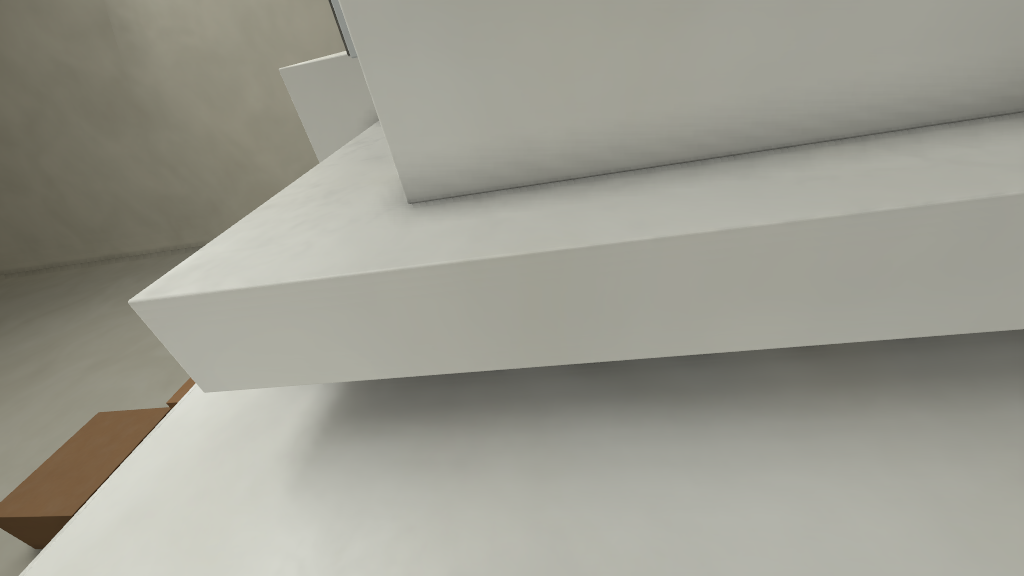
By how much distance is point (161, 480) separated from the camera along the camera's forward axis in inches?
14.34

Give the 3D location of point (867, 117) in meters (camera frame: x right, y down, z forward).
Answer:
(0.231, -0.111, 0.275)

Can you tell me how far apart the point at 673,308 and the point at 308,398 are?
35.2 centimetres

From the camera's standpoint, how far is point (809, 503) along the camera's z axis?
25.6 centimetres

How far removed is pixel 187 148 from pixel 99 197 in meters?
0.91

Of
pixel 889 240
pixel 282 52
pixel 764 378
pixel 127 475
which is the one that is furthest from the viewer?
pixel 282 52

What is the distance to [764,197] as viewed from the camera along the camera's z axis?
0.24 m

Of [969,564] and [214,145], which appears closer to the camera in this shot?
[969,564]

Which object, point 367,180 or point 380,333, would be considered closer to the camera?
point 380,333

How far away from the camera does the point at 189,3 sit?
7.569 ft

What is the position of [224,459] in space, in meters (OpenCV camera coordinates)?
(-0.252, 0.150, 0.371)

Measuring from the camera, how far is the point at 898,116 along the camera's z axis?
274mm

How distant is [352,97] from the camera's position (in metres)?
0.68

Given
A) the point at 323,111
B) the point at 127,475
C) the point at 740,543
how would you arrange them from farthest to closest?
the point at 323,111 → the point at 127,475 → the point at 740,543

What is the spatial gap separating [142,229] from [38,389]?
1.60 meters

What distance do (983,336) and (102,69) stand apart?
12.554 feet

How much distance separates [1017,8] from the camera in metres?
0.24

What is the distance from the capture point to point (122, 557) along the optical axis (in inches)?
12.23

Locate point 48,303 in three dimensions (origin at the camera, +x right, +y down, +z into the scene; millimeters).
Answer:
(-3092, 103, 2826)

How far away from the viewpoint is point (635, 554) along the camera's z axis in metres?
0.25

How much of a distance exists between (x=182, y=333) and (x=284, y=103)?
279.6cm

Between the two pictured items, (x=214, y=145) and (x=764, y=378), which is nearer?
(x=764, y=378)

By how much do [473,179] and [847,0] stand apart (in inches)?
9.77
